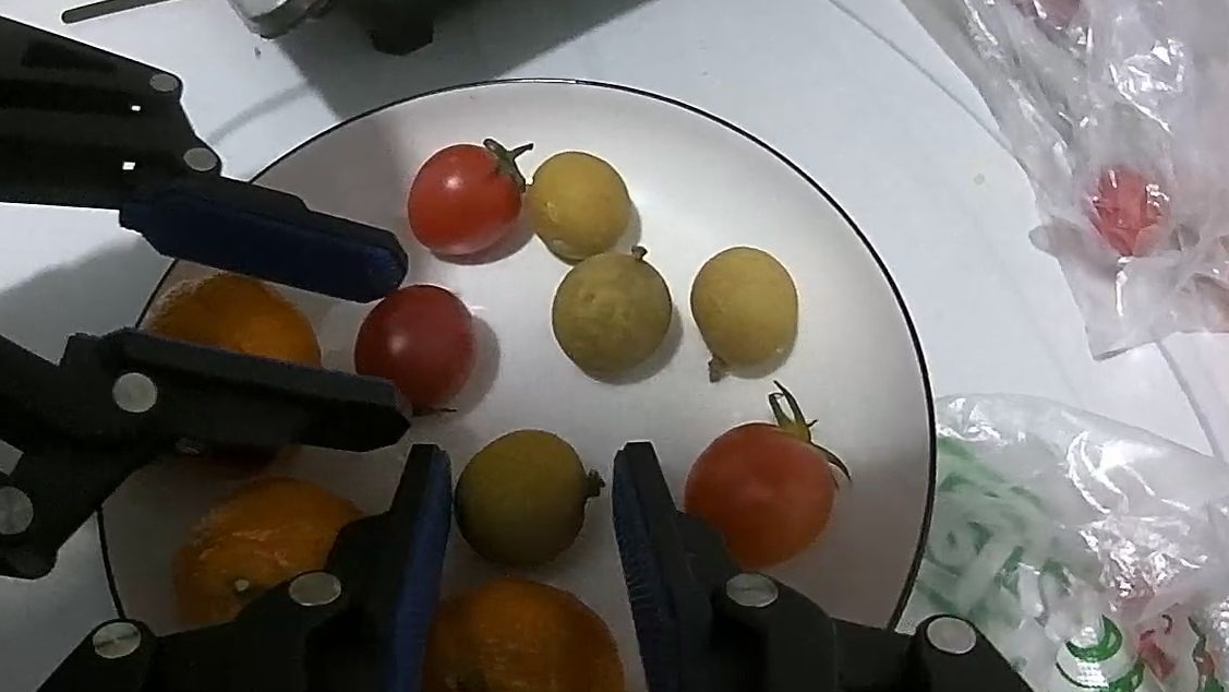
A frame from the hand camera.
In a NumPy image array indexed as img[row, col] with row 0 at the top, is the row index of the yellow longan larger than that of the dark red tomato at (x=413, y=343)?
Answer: Yes.
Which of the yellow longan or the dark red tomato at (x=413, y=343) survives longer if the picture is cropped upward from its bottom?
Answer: The dark red tomato.
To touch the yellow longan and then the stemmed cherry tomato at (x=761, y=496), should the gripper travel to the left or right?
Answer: Right.
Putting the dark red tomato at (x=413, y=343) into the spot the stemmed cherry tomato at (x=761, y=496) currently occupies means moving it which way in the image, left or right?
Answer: Right.
